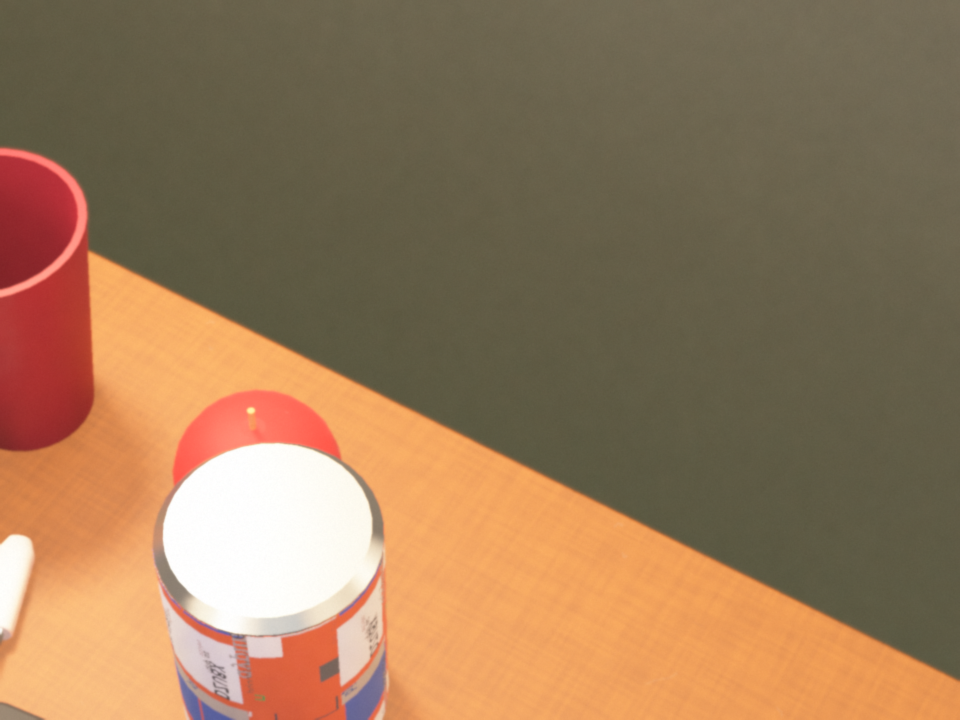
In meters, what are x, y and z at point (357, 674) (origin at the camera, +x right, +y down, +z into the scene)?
(-0.041, 0.104, 0.612)

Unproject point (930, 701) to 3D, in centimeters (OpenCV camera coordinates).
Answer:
(16.6, 12.6, 67.8)

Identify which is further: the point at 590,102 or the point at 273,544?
the point at 590,102

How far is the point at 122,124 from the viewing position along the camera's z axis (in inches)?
53.44

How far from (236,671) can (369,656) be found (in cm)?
4.9

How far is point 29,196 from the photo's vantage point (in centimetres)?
70.7

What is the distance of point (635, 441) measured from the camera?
4.231ft

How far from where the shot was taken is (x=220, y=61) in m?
1.24

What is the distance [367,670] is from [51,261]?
22.3cm

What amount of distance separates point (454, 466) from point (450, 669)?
0.302 ft

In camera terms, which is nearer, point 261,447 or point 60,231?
point 261,447

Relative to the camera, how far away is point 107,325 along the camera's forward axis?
0.78m

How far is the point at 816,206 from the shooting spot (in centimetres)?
104.1

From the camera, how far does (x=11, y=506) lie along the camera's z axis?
72.2 centimetres

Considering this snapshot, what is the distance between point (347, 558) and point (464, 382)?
77.3 cm

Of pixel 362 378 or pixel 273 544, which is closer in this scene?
pixel 273 544

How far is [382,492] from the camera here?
0.73 meters
